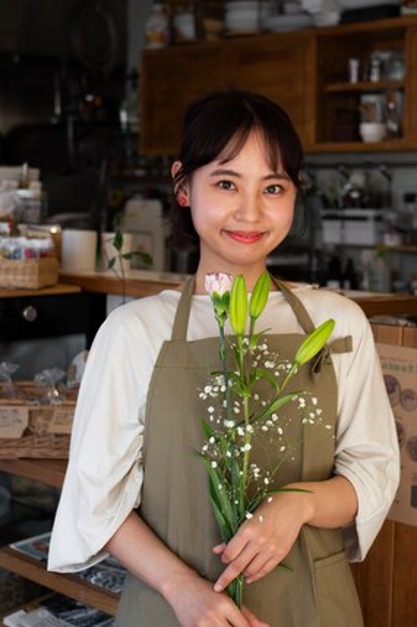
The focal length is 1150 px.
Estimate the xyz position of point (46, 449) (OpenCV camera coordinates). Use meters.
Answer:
(-0.35, 0.29, 2.44)

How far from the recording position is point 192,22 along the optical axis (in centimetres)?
627

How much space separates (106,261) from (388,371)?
3.83ft

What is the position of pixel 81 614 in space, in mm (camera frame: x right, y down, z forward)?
(-282, 665, 2518)

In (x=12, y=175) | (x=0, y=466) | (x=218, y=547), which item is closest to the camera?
(x=218, y=547)

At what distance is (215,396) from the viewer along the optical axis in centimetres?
163

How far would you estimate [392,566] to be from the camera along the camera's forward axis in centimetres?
219

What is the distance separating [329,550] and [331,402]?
0.22 m

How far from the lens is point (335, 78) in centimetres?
574

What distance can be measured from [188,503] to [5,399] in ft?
3.11

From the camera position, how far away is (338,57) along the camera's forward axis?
5728mm

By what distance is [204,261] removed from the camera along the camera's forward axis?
172 cm

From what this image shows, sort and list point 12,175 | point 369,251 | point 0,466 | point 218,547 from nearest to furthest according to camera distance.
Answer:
point 218,547 < point 0,466 < point 12,175 < point 369,251

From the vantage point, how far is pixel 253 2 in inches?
237

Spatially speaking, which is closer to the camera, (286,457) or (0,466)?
(286,457)

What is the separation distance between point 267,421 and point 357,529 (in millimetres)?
235

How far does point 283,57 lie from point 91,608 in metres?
3.84

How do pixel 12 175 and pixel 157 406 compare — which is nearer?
pixel 157 406

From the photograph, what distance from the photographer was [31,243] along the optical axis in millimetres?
2729

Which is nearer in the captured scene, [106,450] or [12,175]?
[106,450]

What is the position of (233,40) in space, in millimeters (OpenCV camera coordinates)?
(130, -1423, 6048)

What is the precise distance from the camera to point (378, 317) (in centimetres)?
257

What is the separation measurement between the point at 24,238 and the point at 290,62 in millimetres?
3285
